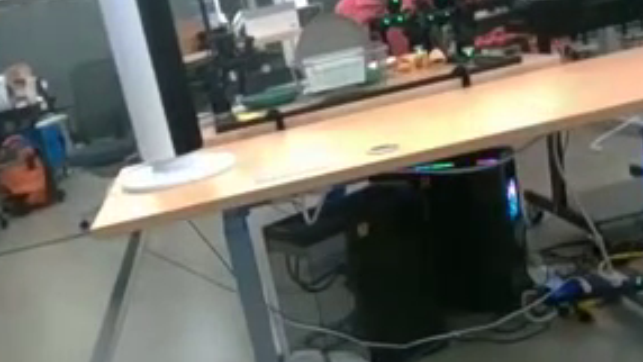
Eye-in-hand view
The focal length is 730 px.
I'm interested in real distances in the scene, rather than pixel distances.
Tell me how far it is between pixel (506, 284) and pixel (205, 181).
4.0 ft
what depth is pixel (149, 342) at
9.4 ft
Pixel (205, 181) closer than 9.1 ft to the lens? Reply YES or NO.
YES
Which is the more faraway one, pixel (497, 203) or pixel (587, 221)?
pixel (587, 221)
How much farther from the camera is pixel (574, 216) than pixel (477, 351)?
2.2 ft
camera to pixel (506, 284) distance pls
8.1 ft
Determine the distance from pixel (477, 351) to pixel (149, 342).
4.3 ft
